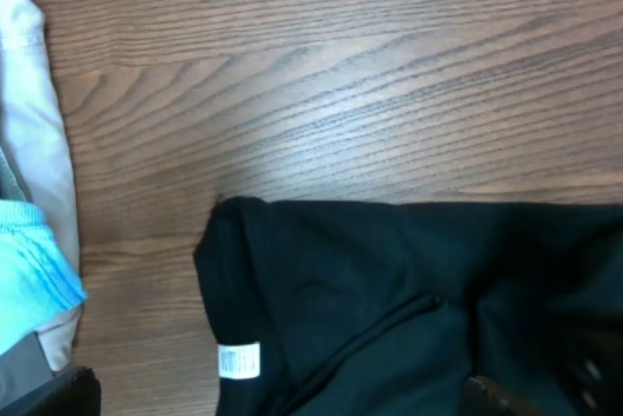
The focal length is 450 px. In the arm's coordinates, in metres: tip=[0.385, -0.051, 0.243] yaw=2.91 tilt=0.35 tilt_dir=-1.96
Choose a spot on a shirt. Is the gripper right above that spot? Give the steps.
Shirt: pixel (393, 315)
Where the gripper would land: (262, 243)
Offset right in the picture ≈ 0.099 m
Offset up in the picture ≈ -0.055 m
Picture right, in the arm's axes = (cos(yaw), sin(yaw)) = (cos(2.91), sin(2.91)) = (-0.973, 0.230)
Picture up, in the arm's axes = (-sin(yaw), cos(yaw)) = (-0.230, -0.973)
Move = offset right × picture right + offset up × picture up = 0.099 × (-0.973, 0.230) + (-0.055) × (-0.230, -0.973) = (-0.084, 0.076) m
Goal = tip + move = (0.385, -0.051) + (-0.084, 0.076) = (0.301, 0.025) m
Distance to move = √((-0.084)² + 0.076²) = 0.113 m
Lined up (within 0.02 m)? 0.113 ≥ 0.02, so no
